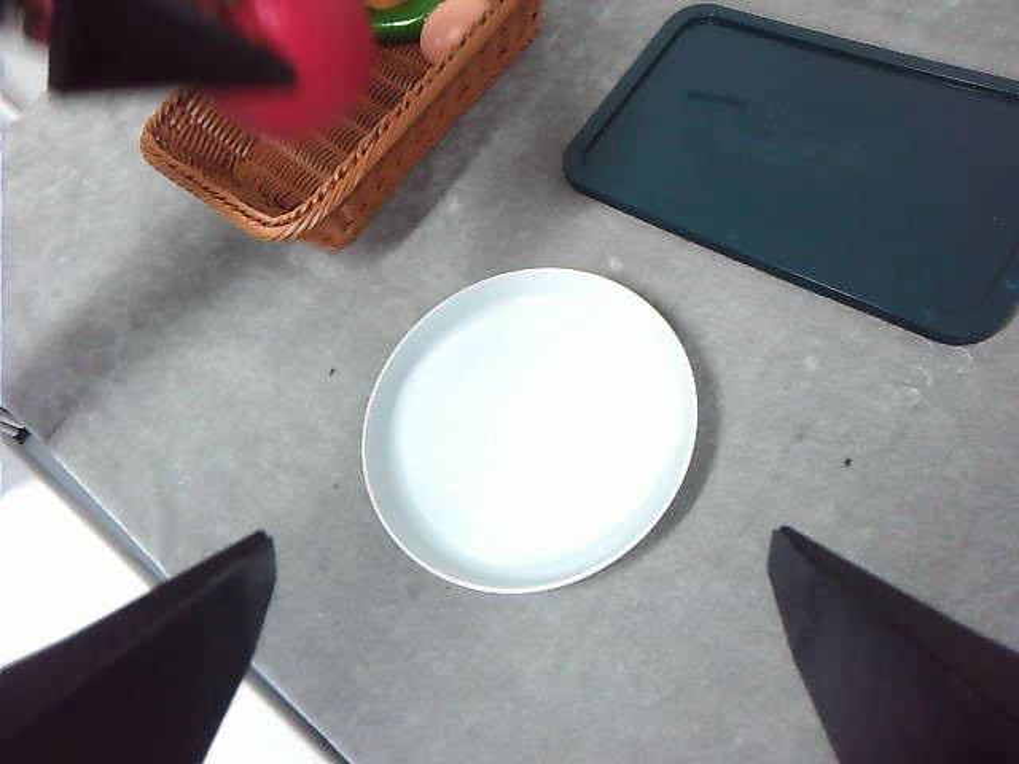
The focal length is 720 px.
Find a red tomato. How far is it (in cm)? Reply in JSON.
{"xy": [324, 38], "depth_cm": 25.0}
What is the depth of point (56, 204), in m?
0.612
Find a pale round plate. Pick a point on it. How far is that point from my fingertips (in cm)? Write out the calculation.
Where the fingertips would meet: pixel (527, 552), depth ≈ 12.3 cm
Pale round plate: pixel (532, 414), depth ≈ 39.9 cm
Ahead = object depth − fingertip depth = 39.9 − 12.3 = 27.6 cm
Right of the fingertips ≈ 0.5 cm
Down from the fingertips ≈ -1.0 cm
Straight-line distance = √(ahead² + right² + down²) = √(27.6² + 0.5² + (-1.0)²) = 27.6 cm
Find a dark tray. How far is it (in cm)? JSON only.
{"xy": [851, 167], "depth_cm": 40.7}
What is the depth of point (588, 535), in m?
0.360
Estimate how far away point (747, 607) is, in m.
0.330
